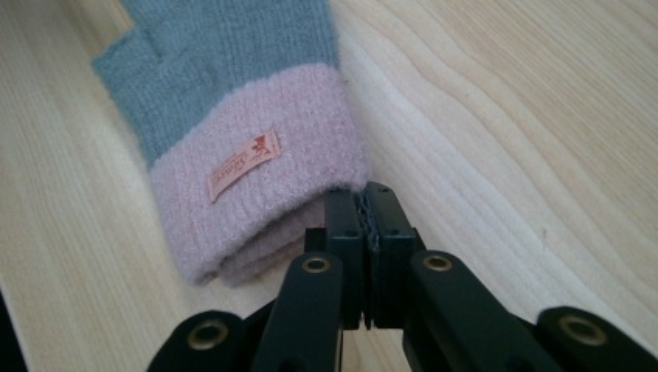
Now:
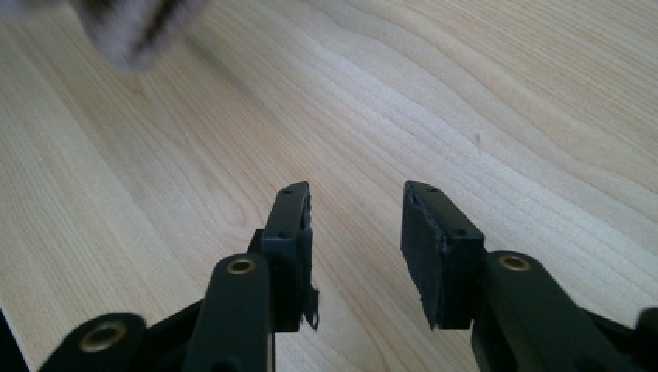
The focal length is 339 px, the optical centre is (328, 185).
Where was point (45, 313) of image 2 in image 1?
[58, 324]
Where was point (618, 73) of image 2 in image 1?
out of view
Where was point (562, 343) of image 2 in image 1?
on the gripper
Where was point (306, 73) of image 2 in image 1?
[378, 119]
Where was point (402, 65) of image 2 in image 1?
[480, 136]
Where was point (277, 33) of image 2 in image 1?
[353, 65]
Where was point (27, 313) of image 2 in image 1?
[37, 319]
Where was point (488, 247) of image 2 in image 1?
hidden
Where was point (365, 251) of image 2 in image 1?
hidden
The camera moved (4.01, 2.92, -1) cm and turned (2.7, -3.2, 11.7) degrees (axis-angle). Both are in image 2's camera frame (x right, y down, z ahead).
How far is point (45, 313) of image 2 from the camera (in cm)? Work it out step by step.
Match in image 1: (58, 324)
Lens distortion: small
With the camera's turn undone = (58, 324) rotated by (-2.7, 3.2, -11.7) degrees = (116, 387)
Disparity in y = 387 - 313 = 74 px
Pixels from centre = 387 - 185 = 202 px
Depth = (focal length * move down - pixels from centre * move ahead) / disparity = (339 * 2.92 - 202 * (-1)) / 74 = (989.88 - (-202)) / 74 = 1191.88 / 74 = 16.1 cm
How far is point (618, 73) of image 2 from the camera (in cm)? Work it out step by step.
Match in image 1: out of view, so can't triangulate
Depth by eye ~ 15.5 cm
